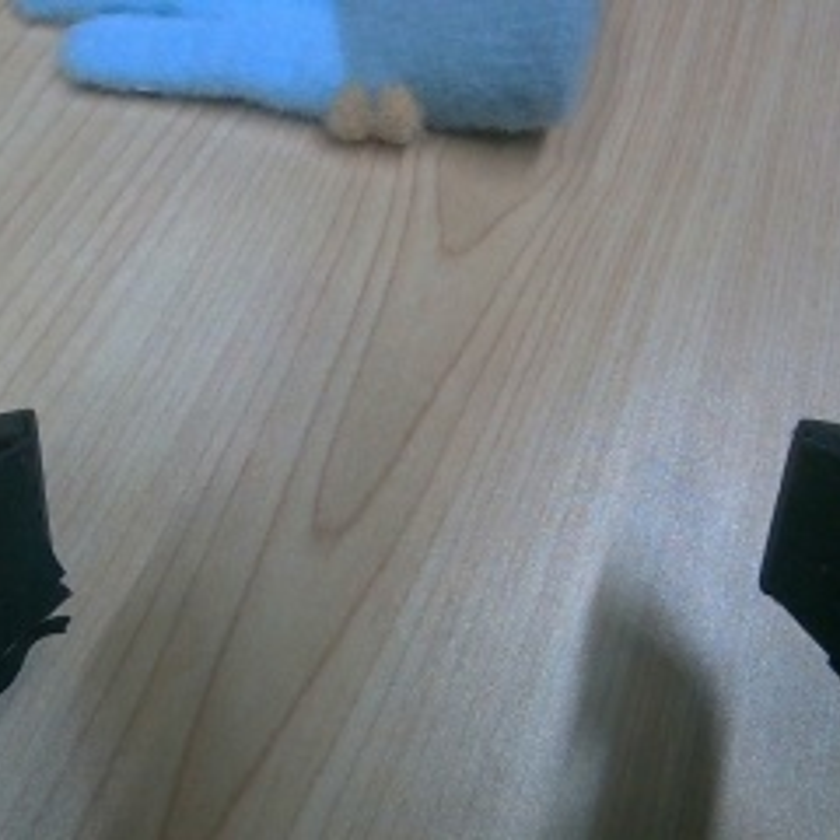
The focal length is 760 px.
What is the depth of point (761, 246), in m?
0.141
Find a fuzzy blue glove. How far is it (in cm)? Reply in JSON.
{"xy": [383, 68], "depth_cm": 14.5}
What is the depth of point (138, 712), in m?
0.101
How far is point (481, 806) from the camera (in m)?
0.096
